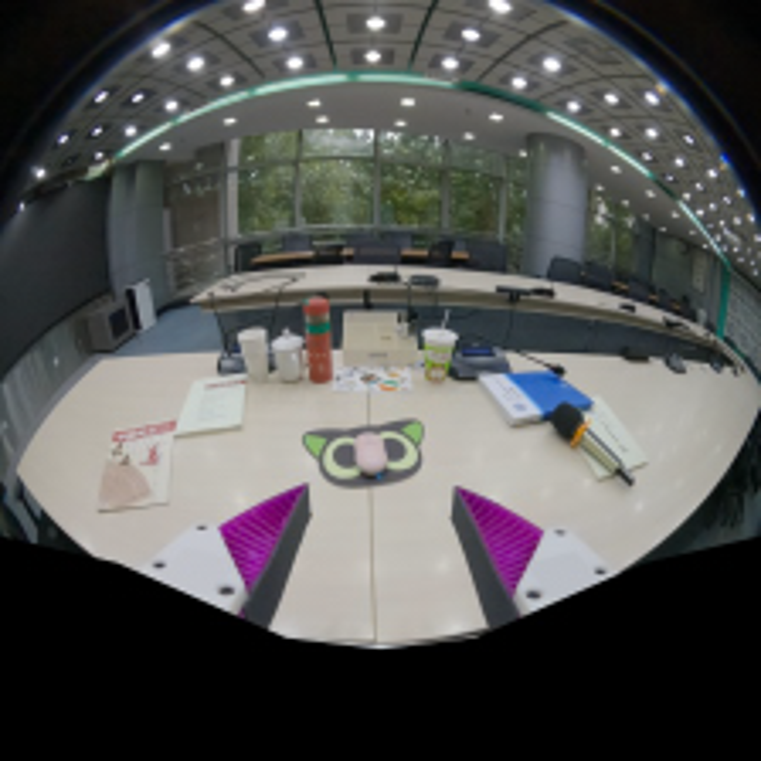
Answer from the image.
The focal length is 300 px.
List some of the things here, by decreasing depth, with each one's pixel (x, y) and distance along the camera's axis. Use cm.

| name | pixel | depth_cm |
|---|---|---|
| black microphone | [511, 293] | 181.9 |
| black microphone | [229, 361] | 84.0 |
| sticker sheet | [348, 378] | 81.5 |
| green white cup | [439, 348] | 73.6 |
| white lidded mug | [287, 348] | 73.3 |
| white paper cup | [253, 344] | 72.2 |
| red bottle | [317, 310] | 69.9 |
| cat face mat | [331, 446] | 57.8 |
| black microphone | [569, 422] | 55.9 |
| pink computer mouse | [368, 450] | 53.2 |

